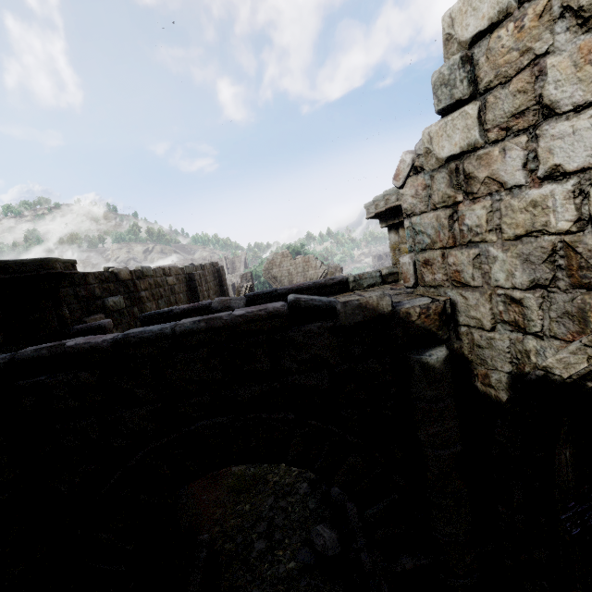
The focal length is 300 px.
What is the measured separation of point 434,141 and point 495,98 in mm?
572

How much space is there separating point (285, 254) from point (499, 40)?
73.8ft

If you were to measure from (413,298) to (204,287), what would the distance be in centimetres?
1412

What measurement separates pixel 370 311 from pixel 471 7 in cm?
263

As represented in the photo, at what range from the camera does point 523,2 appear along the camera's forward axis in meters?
2.11

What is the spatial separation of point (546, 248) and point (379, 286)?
2573 mm

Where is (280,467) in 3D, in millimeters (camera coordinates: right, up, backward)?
(-431, -4850, -8367)

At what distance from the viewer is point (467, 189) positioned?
2.77 meters

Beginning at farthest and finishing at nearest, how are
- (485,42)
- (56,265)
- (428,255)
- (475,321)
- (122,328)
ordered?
(122,328) → (56,265) → (428,255) → (475,321) → (485,42)

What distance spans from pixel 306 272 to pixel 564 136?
2278 cm

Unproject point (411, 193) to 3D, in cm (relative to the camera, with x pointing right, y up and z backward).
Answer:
(131, 116, -337)

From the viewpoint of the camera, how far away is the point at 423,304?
3100 millimetres

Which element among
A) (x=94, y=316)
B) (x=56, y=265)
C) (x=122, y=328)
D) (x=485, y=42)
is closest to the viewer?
(x=485, y=42)

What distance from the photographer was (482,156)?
2.59m

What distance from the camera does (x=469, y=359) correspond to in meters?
3.15

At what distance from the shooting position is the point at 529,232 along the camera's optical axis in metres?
2.39

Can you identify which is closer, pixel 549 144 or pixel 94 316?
pixel 549 144

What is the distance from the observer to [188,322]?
9.67 feet

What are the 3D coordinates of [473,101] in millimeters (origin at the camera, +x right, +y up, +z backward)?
(1525, 1677, -2549)

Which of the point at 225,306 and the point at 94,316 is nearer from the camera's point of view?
the point at 225,306

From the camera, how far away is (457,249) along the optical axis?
3.00 m

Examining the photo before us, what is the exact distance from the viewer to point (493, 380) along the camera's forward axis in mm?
2957
